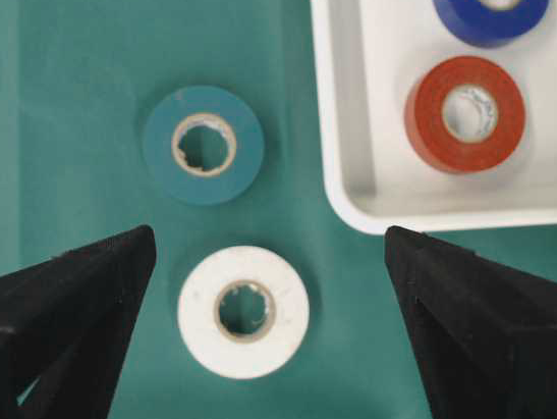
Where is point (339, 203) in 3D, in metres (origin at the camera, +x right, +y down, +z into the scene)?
(0.034, -0.003, 0.367)

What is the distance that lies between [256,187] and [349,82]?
0.297 ft

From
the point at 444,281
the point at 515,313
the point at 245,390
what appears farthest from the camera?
the point at 245,390

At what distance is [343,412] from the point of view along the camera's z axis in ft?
1.282

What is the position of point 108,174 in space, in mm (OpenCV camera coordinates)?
(-99, -20, 387)

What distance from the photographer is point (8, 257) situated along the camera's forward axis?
0.373 m

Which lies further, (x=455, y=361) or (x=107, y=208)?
(x=107, y=208)

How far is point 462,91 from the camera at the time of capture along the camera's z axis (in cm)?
41.4

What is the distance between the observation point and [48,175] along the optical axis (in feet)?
1.252

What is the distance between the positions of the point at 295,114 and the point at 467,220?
0.121m

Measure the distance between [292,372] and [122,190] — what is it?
0.147 meters

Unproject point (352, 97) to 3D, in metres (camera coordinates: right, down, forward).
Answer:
(0.047, -0.070, 0.417)

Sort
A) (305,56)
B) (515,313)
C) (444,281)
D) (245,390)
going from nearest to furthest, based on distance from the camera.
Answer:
(515,313) → (444,281) → (245,390) → (305,56)

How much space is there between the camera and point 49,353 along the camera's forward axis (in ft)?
0.355

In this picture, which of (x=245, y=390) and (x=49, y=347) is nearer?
(x=49, y=347)

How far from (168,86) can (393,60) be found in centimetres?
14.3

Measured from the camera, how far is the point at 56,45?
0.391m

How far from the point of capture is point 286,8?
416mm

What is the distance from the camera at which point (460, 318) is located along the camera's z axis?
0.111 m

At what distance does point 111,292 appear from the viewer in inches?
5.21

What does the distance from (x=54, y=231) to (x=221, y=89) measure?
129mm

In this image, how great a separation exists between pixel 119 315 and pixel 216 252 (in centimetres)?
23.9

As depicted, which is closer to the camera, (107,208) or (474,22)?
(107,208)
